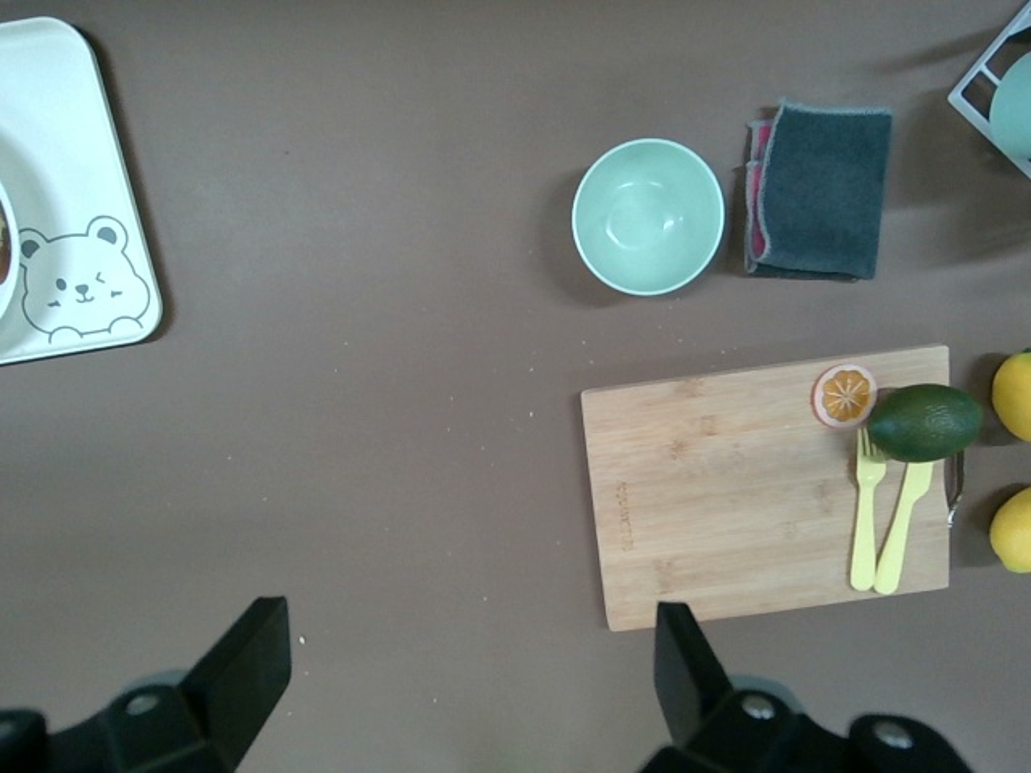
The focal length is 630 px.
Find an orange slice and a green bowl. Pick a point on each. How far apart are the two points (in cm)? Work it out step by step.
Orange slice: pixel (846, 390), depth ~ 54.9 cm
Green bowl: pixel (650, 197), depth ~ 51.9 cm
Difference in the image plane ~ 24.2 cm
Depth difference = 54.9 - 51.9 = 3.0 cm
Total distance = sqrt(difference in the image plane**2 + depth difference**2) = sqrt(24.2**2 + 3.0**2) = 24.4 cm
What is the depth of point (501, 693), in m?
0.627
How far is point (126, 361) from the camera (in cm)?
56.4
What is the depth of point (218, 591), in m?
0.606
